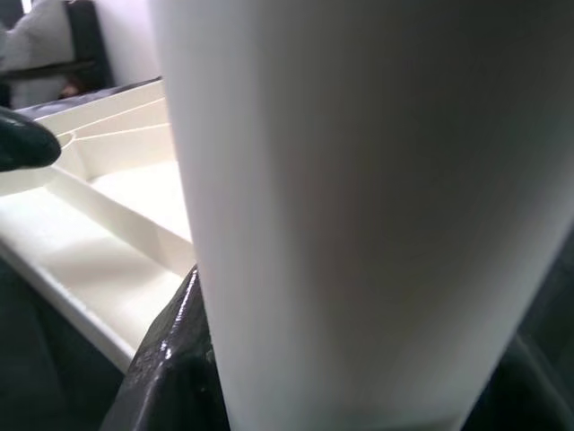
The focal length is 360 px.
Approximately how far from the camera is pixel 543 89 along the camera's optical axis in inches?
1.55

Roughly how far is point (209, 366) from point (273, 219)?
2.8 cm

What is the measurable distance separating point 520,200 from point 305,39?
3.3 cm

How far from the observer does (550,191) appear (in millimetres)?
46

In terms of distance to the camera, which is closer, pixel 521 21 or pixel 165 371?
pixel 521 21

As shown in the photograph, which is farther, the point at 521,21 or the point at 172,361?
the point at 172,361

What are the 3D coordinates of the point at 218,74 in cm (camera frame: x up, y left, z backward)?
(1.7, 0.8, -4.5)

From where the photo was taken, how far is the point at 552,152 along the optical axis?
1.69 inches

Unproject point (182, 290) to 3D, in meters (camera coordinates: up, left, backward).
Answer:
(-0.015, 0.020, -0.070)

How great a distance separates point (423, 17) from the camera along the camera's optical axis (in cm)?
3.6

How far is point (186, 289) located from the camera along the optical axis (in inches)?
2.74

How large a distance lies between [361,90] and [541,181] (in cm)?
2.6

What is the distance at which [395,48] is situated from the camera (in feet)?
0.125

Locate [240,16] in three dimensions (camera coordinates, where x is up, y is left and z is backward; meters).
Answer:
(0.022, 0.005, -0.041)

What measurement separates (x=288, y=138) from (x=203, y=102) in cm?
1.3

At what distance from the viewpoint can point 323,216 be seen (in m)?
0.047

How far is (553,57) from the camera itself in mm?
38

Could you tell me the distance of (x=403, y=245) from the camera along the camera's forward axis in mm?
48
